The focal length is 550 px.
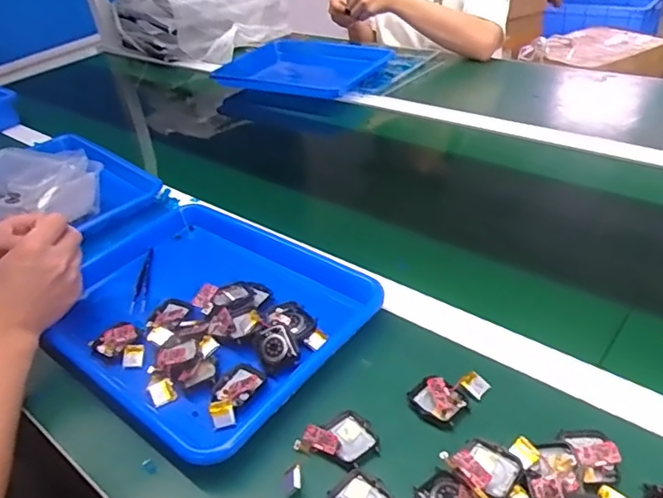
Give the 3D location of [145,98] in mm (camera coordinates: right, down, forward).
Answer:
(-519, -420, 1545)

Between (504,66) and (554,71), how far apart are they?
0.123m

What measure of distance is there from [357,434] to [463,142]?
3.883 ft

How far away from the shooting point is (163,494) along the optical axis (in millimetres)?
435

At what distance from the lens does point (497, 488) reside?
1.294 ft

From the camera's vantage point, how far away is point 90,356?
1.805 feet

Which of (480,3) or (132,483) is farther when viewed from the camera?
(480,3)

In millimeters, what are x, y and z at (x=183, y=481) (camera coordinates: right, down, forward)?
(-119, 187, 445)

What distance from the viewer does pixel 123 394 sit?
0.506m

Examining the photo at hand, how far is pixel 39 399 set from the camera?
1.698ft

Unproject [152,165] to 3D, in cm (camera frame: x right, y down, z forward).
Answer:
(-54.4, -25.4, 167.7)

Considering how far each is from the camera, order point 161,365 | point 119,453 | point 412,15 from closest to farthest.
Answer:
1. point 119,453
2. point 161,365
3. point 412,15

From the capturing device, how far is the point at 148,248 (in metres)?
0.679

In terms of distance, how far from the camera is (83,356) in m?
0.549

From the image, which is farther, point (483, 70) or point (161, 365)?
point (483, 70)

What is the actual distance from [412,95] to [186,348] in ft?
2.530

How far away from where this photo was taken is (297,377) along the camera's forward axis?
18.75 inches

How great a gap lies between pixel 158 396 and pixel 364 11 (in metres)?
0.927

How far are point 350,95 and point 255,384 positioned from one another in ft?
2.228

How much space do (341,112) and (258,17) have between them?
0.357 m

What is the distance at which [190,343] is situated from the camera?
0.522 m

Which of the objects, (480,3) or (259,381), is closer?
(259,381)

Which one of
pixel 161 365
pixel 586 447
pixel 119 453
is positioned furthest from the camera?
pixel 161 365
